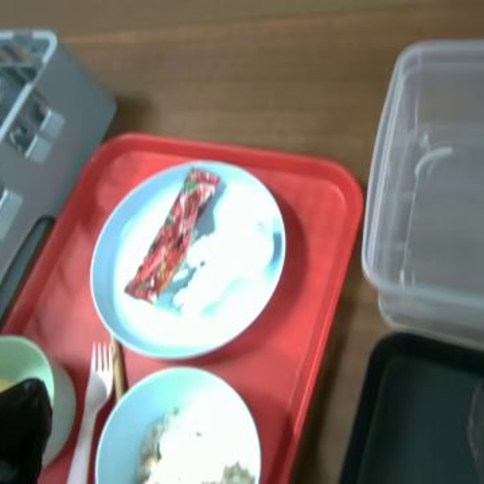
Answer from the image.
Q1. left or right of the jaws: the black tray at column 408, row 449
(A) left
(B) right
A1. (B) right

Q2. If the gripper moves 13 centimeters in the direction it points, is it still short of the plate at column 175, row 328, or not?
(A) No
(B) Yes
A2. (B) Yes

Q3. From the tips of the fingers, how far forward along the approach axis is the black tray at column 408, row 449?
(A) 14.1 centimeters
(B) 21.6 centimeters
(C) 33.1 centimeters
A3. (A) 14.1 centimeters

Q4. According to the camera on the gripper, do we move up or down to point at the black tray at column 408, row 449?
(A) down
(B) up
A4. (A) down

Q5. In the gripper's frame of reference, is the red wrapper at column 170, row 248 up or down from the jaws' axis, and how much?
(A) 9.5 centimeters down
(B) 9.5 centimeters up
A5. (A) 9.5 centimeters down

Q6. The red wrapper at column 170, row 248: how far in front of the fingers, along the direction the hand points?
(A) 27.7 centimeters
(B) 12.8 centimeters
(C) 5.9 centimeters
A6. (A) 27.7 centimeters

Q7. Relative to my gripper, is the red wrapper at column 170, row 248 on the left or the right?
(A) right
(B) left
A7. (B) left

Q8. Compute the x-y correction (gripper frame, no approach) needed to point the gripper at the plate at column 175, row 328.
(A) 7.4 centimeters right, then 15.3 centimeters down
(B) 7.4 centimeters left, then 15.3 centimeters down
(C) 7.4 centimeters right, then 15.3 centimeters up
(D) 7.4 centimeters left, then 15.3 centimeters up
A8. (B) 7.4 centimeters left, then 15.3 centimeters down

